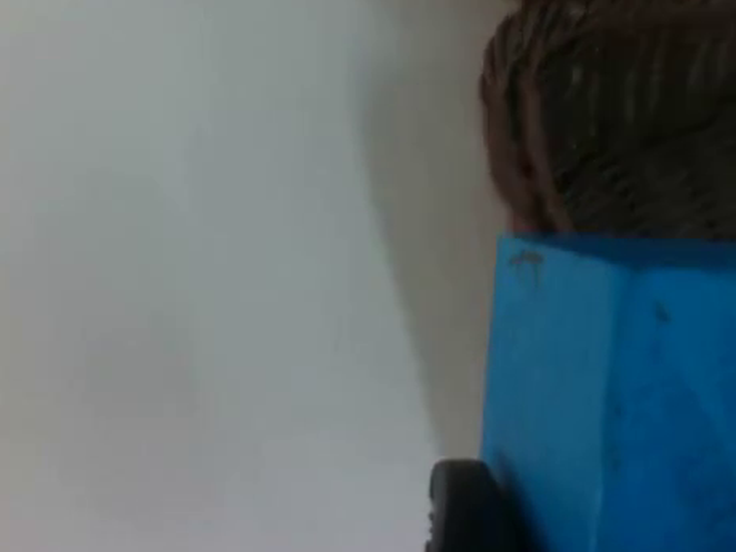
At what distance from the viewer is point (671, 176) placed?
34.4 centimetres

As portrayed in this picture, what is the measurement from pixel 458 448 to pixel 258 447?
65mm

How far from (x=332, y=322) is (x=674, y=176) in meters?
0.129

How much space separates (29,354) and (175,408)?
0.157 feet

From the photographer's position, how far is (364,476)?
311mm

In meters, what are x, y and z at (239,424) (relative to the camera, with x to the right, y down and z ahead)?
(-0.040, 0.047, 0.307)

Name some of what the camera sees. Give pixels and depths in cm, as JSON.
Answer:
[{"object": "blue cube", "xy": [653, 431], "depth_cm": 8.6}]

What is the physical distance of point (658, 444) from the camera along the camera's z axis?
86 mm

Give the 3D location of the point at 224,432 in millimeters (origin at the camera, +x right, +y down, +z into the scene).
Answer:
(-45, 49, 306)

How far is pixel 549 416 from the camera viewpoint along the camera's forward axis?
10.2 centimetres

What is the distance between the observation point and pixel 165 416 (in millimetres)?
303

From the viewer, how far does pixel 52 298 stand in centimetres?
30.6

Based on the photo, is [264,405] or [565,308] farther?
[264,405]

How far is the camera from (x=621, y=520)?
0.283 feet

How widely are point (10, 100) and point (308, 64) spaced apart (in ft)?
0.332

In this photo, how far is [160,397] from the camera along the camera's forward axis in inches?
11.99

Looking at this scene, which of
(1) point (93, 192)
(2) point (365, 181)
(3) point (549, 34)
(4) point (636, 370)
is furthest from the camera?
(2) point (365, 181)

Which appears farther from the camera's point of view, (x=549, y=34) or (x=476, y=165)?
(x=476, y=165)
